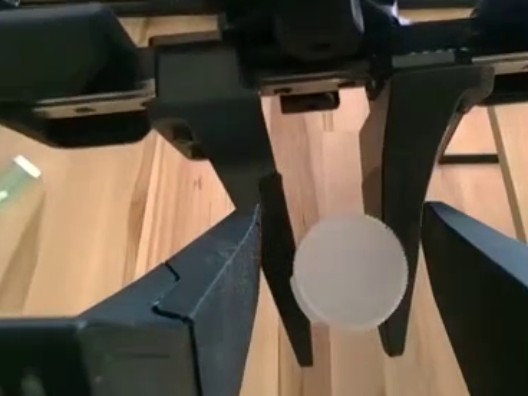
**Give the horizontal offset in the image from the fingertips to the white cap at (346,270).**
left 0.1 cm

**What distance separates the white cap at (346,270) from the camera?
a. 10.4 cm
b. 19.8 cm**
a. 10.4 cm

